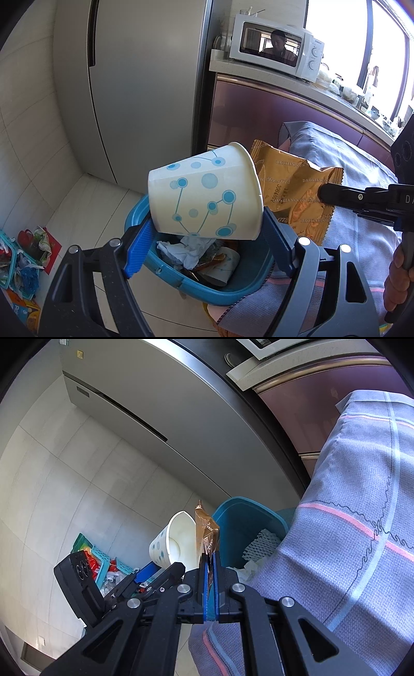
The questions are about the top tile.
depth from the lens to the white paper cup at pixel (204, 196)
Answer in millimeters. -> About 100 millimeters
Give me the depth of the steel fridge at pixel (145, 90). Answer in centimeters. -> About 51.0 centimeters
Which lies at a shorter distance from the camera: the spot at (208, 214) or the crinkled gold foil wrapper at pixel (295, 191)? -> The spot at (208, 214)
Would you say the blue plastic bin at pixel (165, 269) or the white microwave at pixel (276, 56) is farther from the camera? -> The white microwave
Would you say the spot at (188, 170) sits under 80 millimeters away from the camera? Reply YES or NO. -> NO
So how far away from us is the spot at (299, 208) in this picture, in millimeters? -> About 144 millimeters
